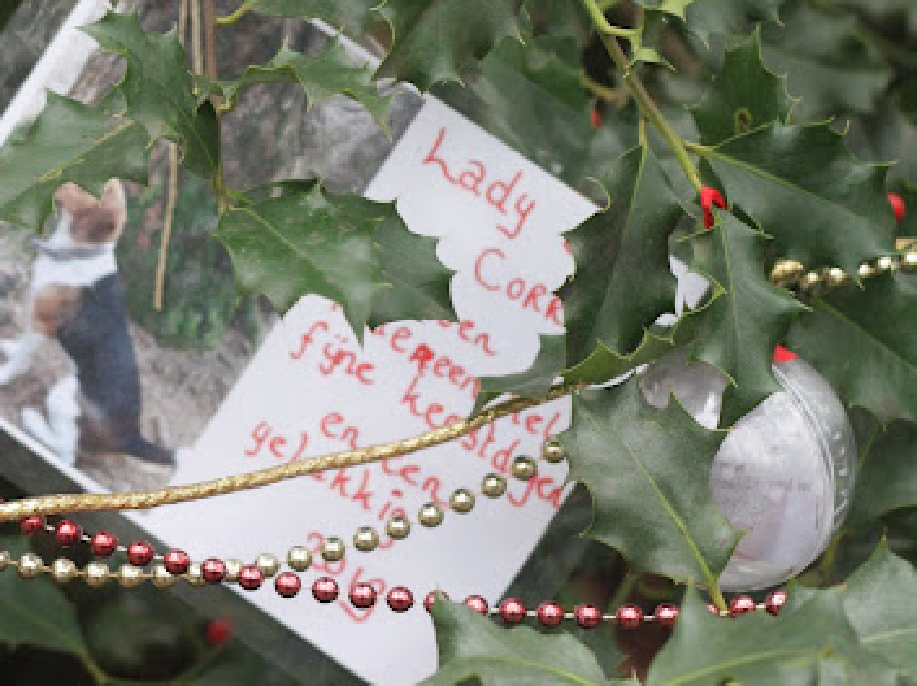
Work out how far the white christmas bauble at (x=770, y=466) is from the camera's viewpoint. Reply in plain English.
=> Depth: 687 millimetres.
